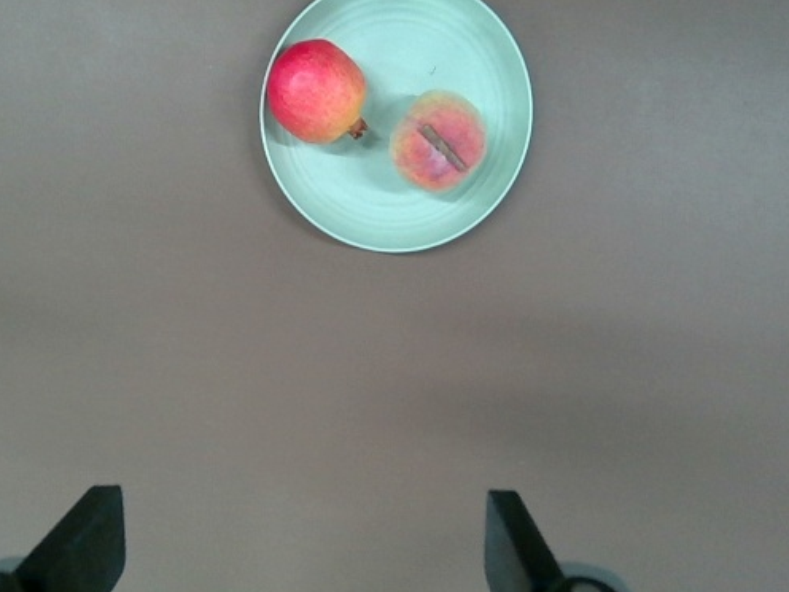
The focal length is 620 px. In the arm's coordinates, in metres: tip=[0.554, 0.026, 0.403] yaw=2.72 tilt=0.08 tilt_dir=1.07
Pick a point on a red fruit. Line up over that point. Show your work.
Red fruit: pixel (317, 89)
Going straight down, the gripper lands at: (337, 260)
Error right in the picture: about -0.012 m
Error up in the picture: about 0.141 m
Picture right, in the arm's axes = (cos(yaw), sin(yaw)) = (cos(2.72), sin(2.72)) = (-0.912, 0.409)
Picture up, in the arm's axes = (-sin(yaw), cos(yaw)) = (-0.409, -0.912)
Move = error right * picture right + error up * picture up = -0.012 * (-0.912, 0.409) + 0.141 * (-0.409, -0.912) = (-0.047, -0.133) m
New position = tip + move = (0.554, 0.026) + (-0.047, -0.133) = (0.507, -0.107) m
Distance to move = sqrt((-0.047)^2 + (-0.133)^2) = 0.141 m
Lined up already (within 0.02 m)? 0.141 >= 0.02, so no
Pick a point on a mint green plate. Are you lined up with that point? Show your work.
Mint green plate: pixel (419, 37)
Going straight down, the gripper lands at: (337, 260)
Error right in the picture: about 0.071 m
Error up in the picture: about 0.191 m
Picture right, in the arm's axes = (cos(yaw), sin(yaw)) = (cos(2.72), sin(2.72)) = (-0.912, 0.409)
Picture up, in the arm's axes = (-sin(yaw), cos(yaw)) = (-0.409, -0.912)
Move = error right * picture right + error up * picture up = 0.071 * (-0.912, 0.409) + 0.191 * (-0.409, -0.912) = (-0.143, -0.145) m
New position = tip + move = (0.554, 0.026) + (-0.143, -0.145) = (0.411, -0.119) m
Distance to move = sqrt((-0.143)^2 + (-0.145)^2) = 0.204 m
Lined up (within 0.02 m)? 0.204 >= 0.02, so no
